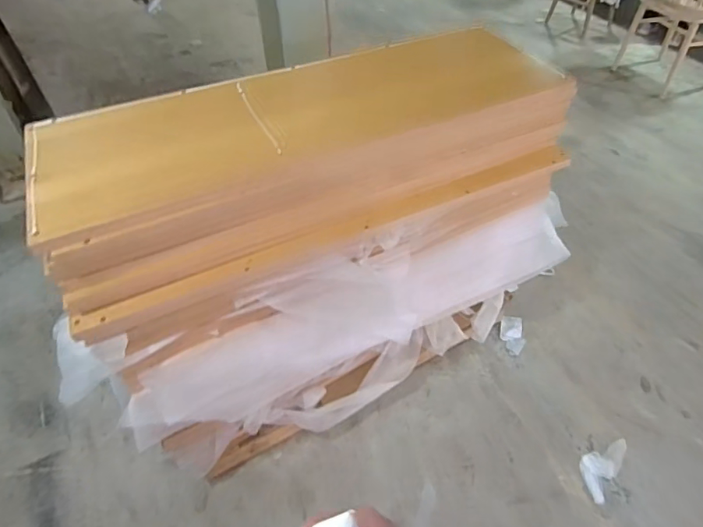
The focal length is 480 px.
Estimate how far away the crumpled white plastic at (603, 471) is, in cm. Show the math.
Edges: (624, 439), (594, 503)
Physical size: about 20.7 cm
Size in the image = sqrt((624 - 594)^2 + (503 - 439)^2) = 71 px
Distance from the camera = focal length * physical size / size in the image = 480 * 20.7 / 71 = 139.9 cm
